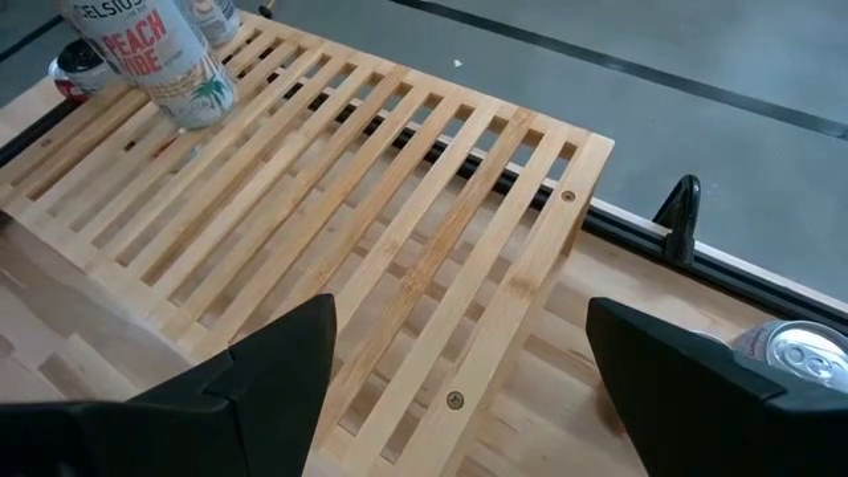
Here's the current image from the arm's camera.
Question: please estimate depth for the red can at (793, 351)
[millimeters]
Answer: 259 millimetres from the camera.

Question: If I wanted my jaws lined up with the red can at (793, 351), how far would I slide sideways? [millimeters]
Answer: Probably 208 millimetres right.

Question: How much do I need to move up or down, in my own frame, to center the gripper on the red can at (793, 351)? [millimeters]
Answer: You need 100 millimetres down.

